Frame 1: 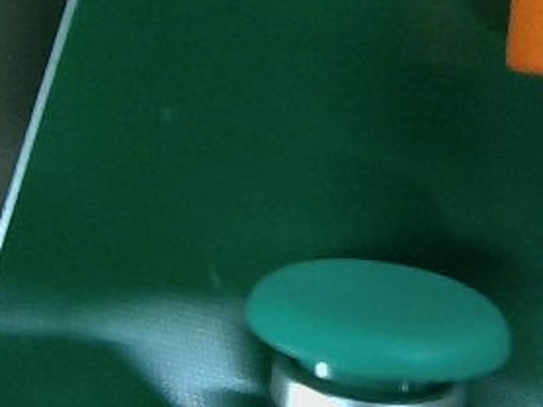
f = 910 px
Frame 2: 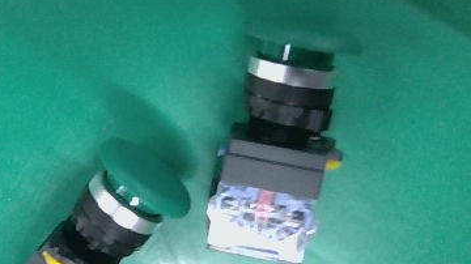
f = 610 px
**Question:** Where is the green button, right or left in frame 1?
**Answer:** Right.

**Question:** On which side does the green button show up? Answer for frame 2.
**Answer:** Left.

